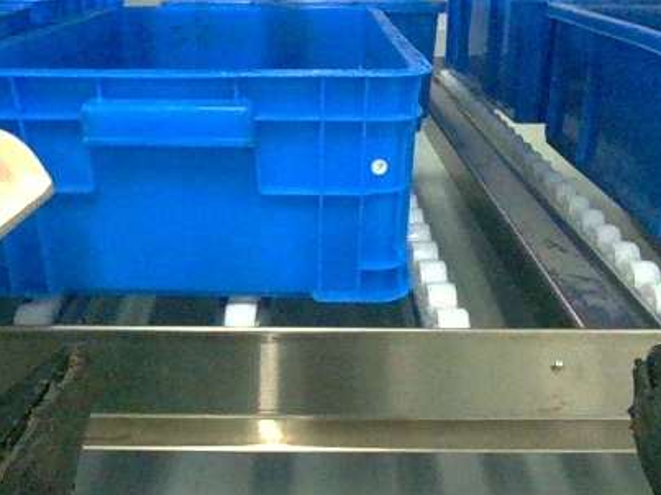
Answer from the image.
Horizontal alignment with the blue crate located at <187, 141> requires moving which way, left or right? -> left
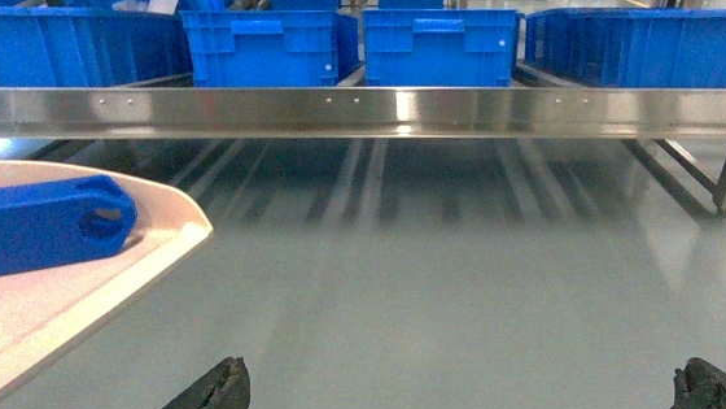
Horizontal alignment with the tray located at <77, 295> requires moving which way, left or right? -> left
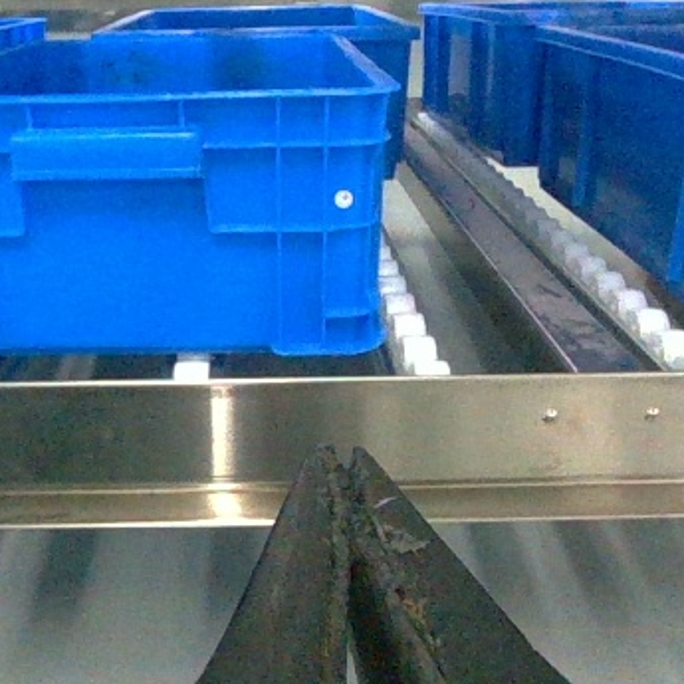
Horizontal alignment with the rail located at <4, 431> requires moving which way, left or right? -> left
